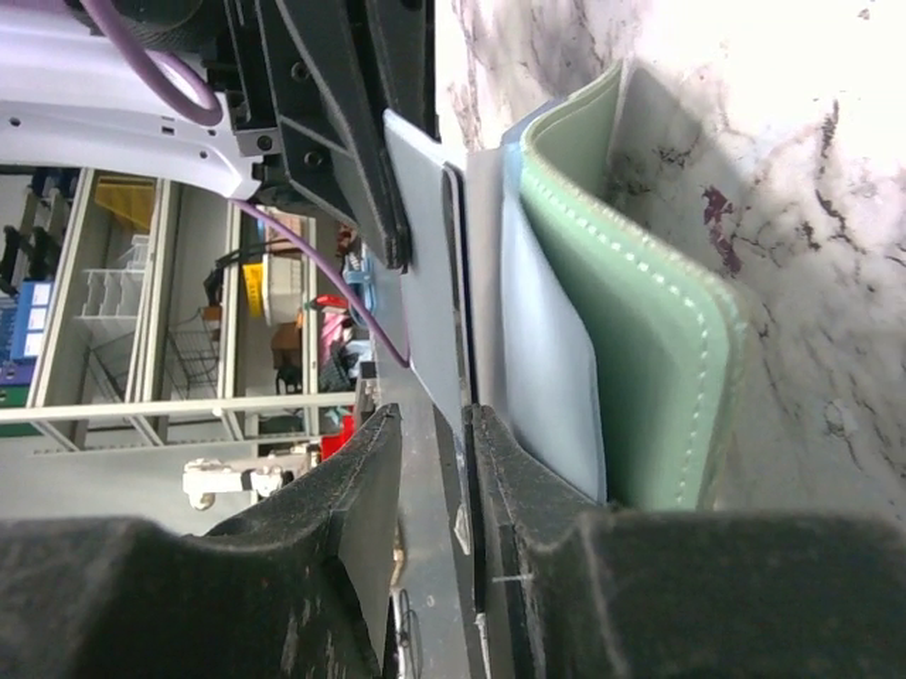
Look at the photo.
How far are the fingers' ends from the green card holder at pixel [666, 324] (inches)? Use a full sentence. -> The green card holder lies roughly 2.8 inches from the fingertips.
